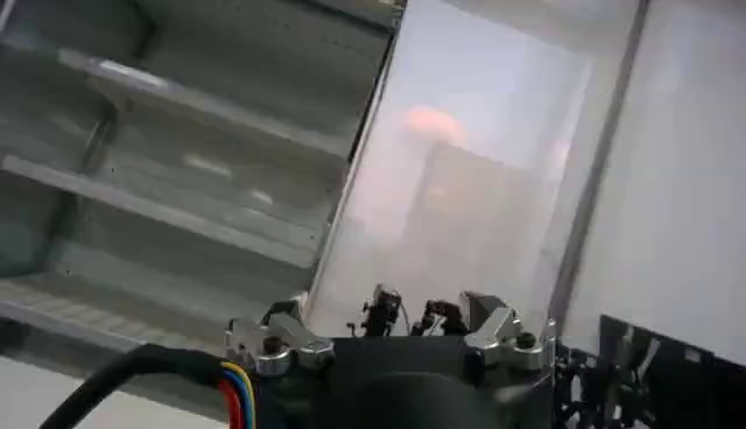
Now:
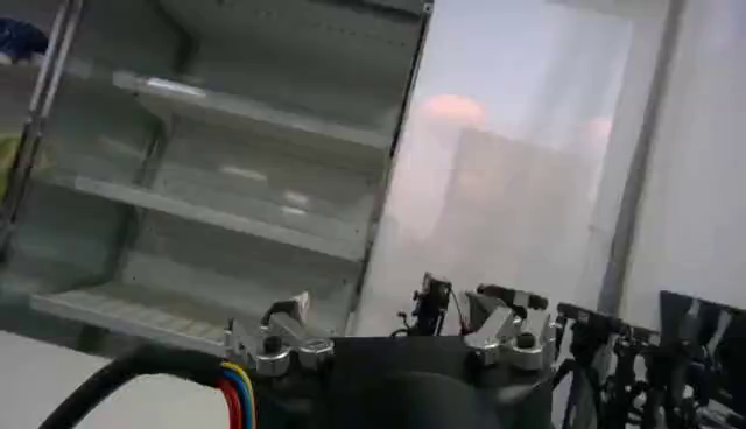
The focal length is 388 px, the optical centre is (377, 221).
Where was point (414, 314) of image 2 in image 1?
[363, 325]
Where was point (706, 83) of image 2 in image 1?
[653, 123]
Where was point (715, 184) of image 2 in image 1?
[655, 217]
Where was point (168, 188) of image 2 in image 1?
[113, 177]
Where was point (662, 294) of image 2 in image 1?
[602, 318]
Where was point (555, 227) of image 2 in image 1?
[508, 247]
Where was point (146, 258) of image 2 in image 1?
[83, 249]
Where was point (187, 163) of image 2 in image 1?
[138, 153]
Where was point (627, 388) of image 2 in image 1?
[563, 408]
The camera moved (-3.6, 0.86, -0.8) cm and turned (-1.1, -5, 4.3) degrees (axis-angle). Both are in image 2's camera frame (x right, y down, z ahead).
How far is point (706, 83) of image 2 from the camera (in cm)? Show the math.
In image 1: (653, 123)
Lens distortion: small
With the camera's turn undone = (653, 123) rotated by (1.1, 5, -4.3) degrees = (700, 85)
Parallax in x = 700 - 706 = -6 px, too small to triangulate
Depth by eye ≈ 176.8 cm
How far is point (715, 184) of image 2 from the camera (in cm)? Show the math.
In image 1: (655, 217)
Lens distortion: small
With the camera's turn undone = (655, 217) rotated by (1.1, 5, -4.3) degrees = (709, 185)
Parallax in x = 709 - 715 = -6 px, too small to triangulate
Depth by eye ≈ 173.9 cm
